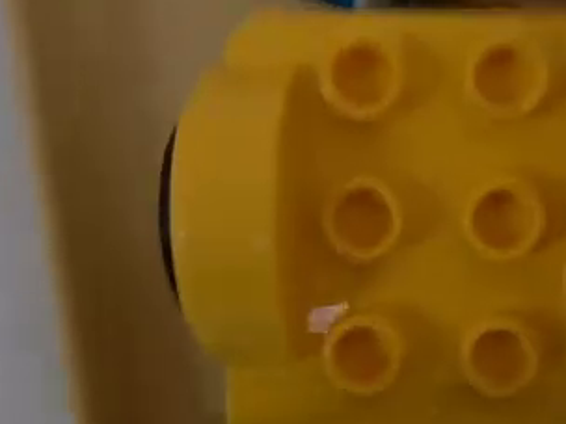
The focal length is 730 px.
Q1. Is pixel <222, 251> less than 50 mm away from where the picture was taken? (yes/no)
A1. No

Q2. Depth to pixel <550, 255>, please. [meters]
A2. 0.075 m

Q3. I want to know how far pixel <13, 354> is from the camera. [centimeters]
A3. 12.2 cm

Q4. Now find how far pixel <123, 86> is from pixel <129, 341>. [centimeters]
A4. 3.8 cm

